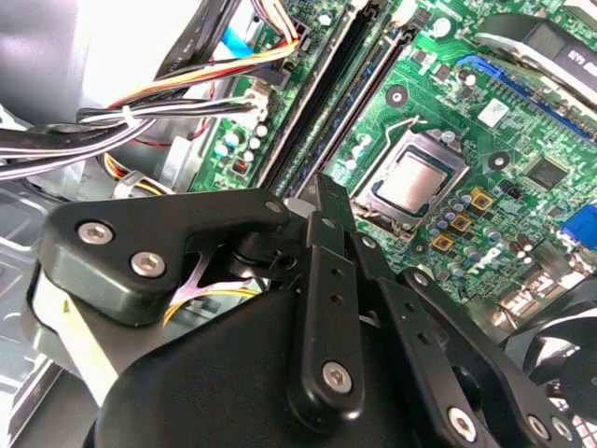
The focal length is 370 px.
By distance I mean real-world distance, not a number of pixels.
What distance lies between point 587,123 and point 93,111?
0.21 m

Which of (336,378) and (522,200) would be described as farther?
(522,200)

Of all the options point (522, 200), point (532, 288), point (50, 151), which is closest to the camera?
point (50, 151)

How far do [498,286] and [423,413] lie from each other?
0.780 ft

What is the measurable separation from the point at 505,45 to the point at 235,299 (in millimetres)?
251

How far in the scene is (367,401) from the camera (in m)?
0.07

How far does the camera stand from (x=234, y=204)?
0.11 metres

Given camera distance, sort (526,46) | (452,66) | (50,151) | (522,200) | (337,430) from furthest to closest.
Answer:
(522,200) → (452,66) → (50,151) → (526,46) → (337,430)

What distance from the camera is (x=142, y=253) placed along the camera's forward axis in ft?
0.25

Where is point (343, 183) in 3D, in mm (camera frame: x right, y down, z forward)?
(29, -24, 234)

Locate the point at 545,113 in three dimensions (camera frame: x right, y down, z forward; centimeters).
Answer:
(13.8, -6.0, 20.3)

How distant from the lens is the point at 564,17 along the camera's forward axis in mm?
177

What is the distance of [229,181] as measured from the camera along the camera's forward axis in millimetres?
238

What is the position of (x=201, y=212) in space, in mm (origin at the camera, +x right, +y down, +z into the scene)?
(-25, -2, 98)

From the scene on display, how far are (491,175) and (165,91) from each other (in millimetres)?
189

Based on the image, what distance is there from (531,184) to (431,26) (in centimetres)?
11.5

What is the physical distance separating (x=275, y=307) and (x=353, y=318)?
0.02 meters

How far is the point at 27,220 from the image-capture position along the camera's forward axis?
0.23m

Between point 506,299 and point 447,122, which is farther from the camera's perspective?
point 506,299

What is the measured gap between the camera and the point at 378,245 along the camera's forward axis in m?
0.13

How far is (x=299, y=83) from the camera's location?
7.86 inches

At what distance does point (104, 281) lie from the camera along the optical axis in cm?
6.8

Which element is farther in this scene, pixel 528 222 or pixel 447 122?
pixel 528 222
